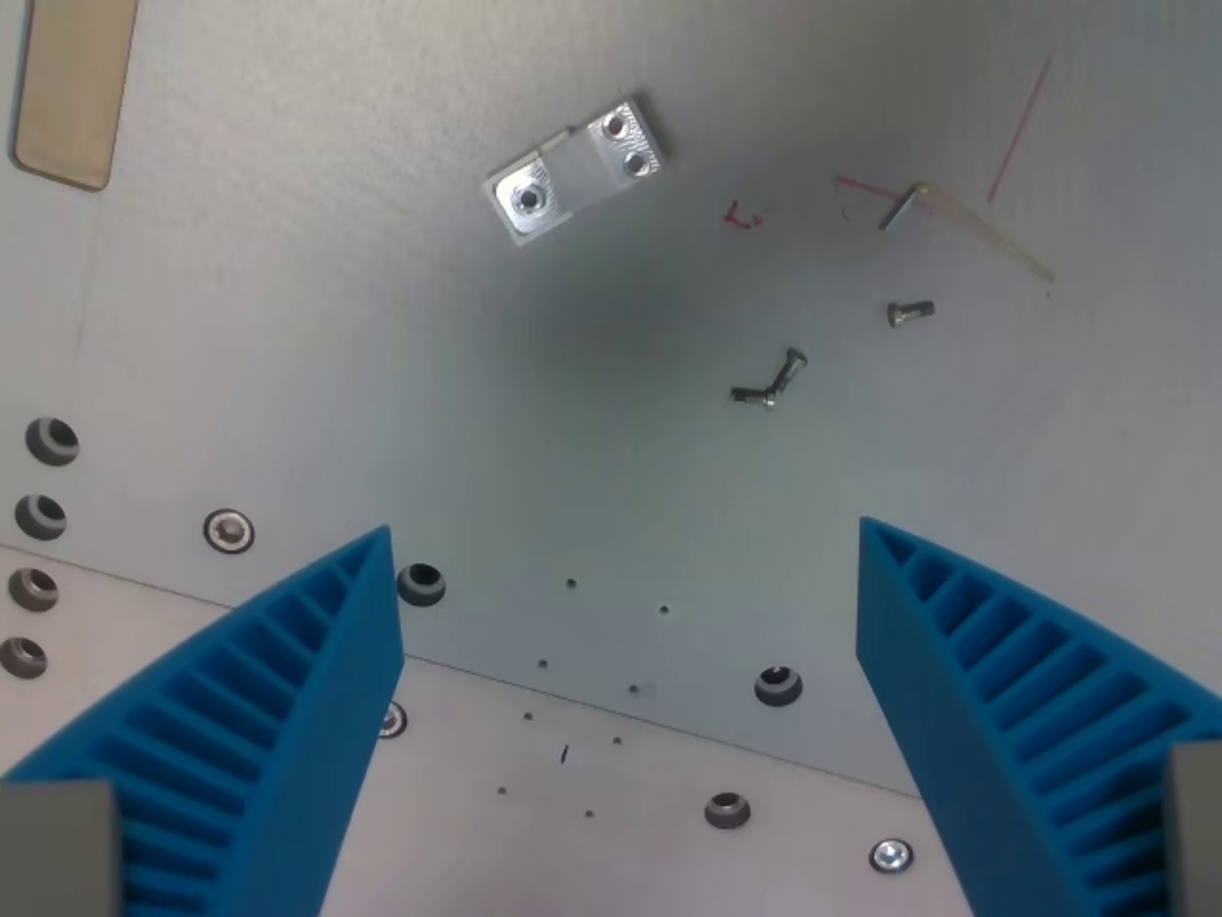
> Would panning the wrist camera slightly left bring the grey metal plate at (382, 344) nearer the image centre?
yes
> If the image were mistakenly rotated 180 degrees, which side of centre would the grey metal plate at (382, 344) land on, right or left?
right
